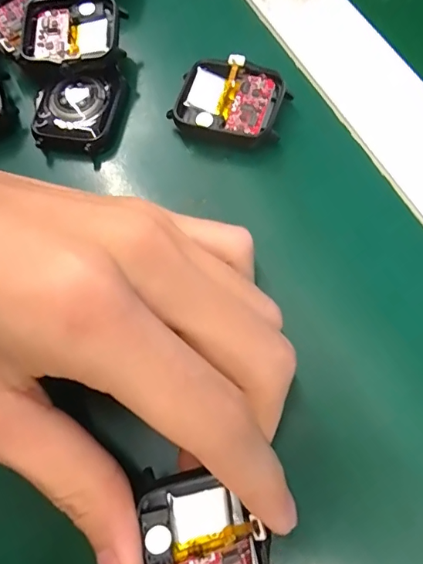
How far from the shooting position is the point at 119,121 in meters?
0.202

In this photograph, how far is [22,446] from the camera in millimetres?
117

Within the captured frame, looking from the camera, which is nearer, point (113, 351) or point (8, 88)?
point (113, 351)

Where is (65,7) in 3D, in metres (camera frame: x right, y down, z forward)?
(-0.067, -0.126, 0.207)

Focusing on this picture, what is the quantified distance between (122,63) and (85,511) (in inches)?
7.10

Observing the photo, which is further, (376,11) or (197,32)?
(376,11)

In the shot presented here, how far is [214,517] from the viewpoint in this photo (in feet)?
0.435

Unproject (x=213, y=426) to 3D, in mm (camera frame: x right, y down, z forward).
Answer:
(0, 34, 106)

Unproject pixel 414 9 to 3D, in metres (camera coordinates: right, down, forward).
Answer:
(0.360, -0.484, 0.799)

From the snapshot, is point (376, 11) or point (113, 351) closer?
point (113, 351)

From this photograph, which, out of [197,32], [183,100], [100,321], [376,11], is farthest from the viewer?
[376,11]

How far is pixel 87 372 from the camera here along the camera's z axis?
9.8 cm

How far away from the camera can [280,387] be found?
12.6cm

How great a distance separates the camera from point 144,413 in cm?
10.4

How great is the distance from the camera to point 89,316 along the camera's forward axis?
0.092 metres

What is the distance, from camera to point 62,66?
195 mm

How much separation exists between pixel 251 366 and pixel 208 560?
59mm

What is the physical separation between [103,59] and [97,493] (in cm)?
17.3

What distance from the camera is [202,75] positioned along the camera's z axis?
193 mm

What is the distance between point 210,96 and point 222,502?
0.156 m

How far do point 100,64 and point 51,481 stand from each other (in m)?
0.168

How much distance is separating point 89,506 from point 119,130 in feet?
0.500

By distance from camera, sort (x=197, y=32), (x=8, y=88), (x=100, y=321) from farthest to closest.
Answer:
(x=197, y=32)
(x=8, y=88)
(x=100, y=321)
